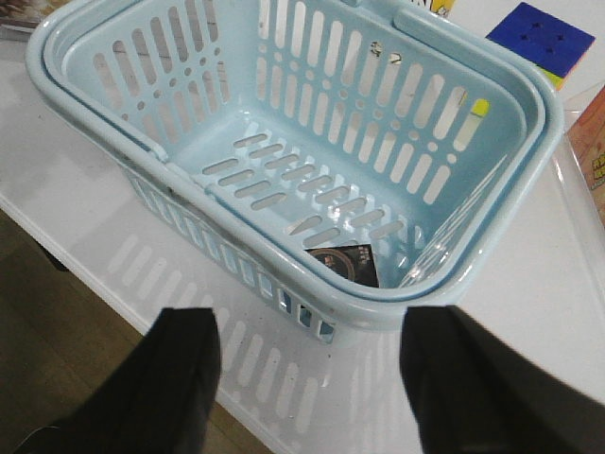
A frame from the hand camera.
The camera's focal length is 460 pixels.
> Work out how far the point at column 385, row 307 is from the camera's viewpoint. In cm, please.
22.3
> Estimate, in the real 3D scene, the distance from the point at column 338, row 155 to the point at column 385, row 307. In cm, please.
28.1
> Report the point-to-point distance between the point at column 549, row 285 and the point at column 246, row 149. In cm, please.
32.6
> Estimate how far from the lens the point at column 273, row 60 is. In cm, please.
45.4
